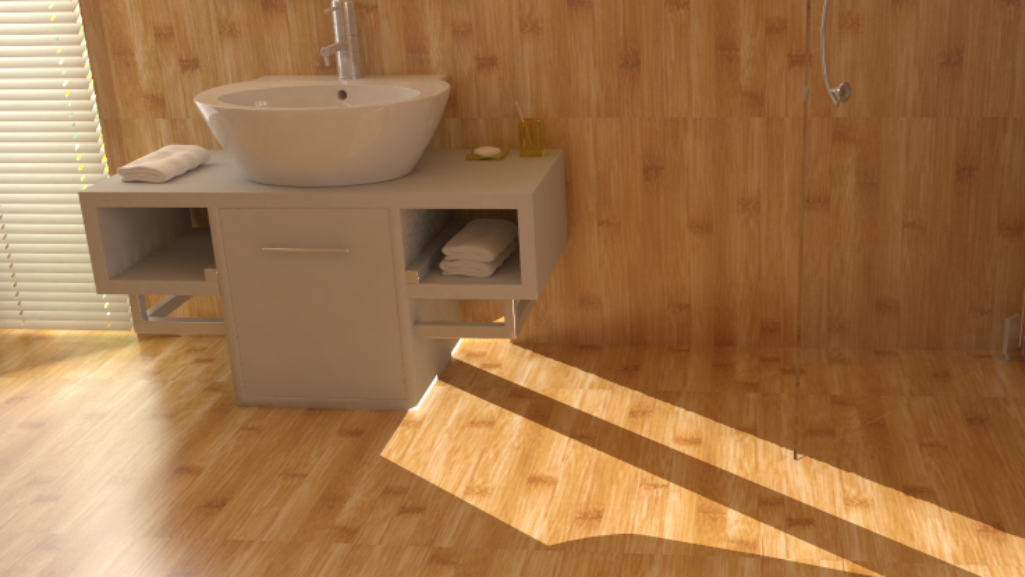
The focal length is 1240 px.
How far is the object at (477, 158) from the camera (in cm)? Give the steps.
Edges: (464, 157), (508, 154)
True size: about 11.8 cm
Size in pixels = sqrt((508 - 464)^2 + (157 - 154)^2) = 44 px
Distance from the camera = focal length * true size / size in pixels = 1240 * 11.8 / 44 = 332.5 cm
